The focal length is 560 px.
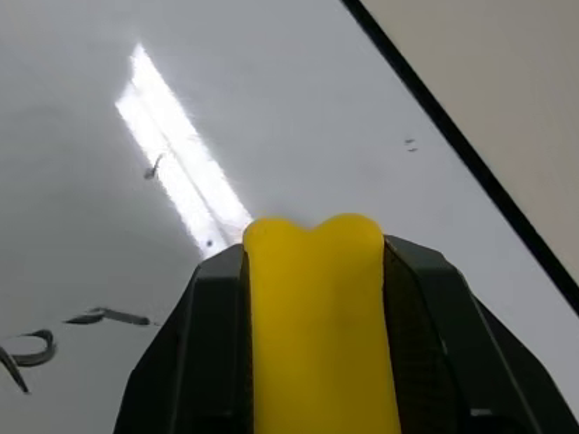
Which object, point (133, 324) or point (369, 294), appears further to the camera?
point (133, 324)

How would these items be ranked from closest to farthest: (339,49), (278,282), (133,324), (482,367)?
(482,367) → (278,282) → (133,324) → (339,49)

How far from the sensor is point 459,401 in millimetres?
63

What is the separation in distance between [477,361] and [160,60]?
0.332 ft

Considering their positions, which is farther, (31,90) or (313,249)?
(31,90)

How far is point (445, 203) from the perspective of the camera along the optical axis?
0.424 feet

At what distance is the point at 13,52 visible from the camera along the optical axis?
129mm

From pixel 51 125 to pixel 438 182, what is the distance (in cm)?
9.1

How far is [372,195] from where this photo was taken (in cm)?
12.7

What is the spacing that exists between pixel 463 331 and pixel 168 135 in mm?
82

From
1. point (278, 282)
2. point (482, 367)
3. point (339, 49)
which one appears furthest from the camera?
point (339, 49)

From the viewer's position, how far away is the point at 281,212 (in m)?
0.12

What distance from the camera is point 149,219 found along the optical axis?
0.393ft

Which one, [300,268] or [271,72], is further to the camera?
[271,72]

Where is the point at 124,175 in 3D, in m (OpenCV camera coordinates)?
(-0.037, -0.009, 0.122)

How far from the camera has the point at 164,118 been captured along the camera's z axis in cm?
12.8

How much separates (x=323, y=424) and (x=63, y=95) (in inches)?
3.74

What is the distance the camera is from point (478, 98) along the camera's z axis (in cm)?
14.1

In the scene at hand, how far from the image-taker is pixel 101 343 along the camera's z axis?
0.11 metres

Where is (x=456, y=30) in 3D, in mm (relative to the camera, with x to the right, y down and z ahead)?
(44, -49, 147)

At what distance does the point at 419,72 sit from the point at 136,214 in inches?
3.09

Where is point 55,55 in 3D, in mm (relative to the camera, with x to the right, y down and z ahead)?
(-57, -39, 130)

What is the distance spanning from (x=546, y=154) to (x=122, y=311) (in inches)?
4.20
